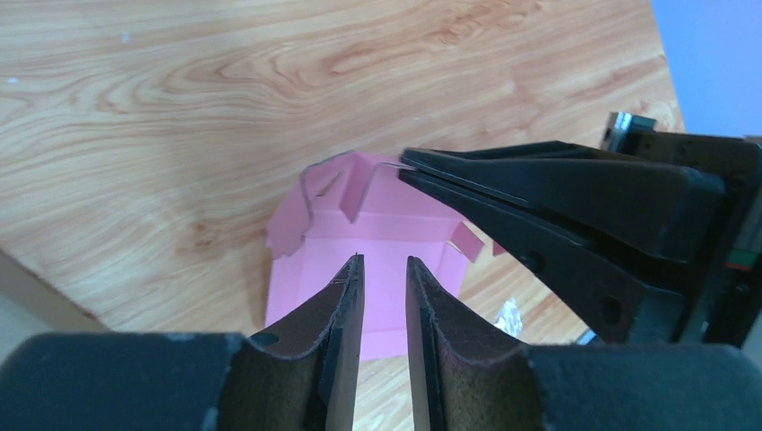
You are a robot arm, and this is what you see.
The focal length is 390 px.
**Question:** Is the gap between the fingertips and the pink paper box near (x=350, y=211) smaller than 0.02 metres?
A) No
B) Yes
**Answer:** A

